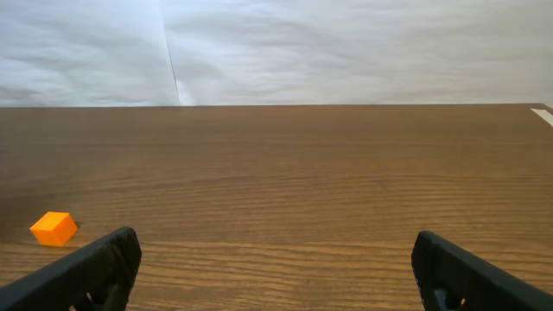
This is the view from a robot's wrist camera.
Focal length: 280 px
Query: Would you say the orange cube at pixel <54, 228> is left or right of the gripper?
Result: left
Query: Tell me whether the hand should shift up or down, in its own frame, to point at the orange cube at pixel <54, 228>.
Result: down
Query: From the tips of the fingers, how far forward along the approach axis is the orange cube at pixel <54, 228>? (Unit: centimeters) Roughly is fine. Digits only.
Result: 16
